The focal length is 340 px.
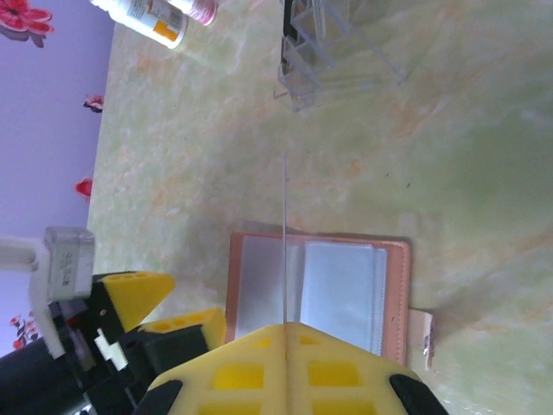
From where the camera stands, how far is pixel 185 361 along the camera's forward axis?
8.22 inches

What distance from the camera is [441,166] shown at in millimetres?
209

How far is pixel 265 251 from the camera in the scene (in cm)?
30.1

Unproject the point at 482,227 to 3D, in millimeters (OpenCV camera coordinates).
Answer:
(115, 11, 189)

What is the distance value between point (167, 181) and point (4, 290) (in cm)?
41.2

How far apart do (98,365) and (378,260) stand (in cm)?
19.0

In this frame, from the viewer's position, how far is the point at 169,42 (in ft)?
1.463

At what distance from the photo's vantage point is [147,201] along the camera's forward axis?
18.30 inches

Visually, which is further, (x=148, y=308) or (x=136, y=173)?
(x=136, y=173)

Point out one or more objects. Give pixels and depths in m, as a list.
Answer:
- open wallet (346, 295): 0.236 m
- single card (284, 243): 0.284 m

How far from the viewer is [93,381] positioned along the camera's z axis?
200 millimetres

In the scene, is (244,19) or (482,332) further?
(244,19)

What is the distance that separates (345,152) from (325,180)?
0.026 m

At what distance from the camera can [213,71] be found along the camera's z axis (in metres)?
0.389

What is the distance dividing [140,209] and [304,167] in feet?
0.959

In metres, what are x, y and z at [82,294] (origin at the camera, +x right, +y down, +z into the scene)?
(-0.125, 0.055, 0.213)

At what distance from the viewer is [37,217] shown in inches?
24.44
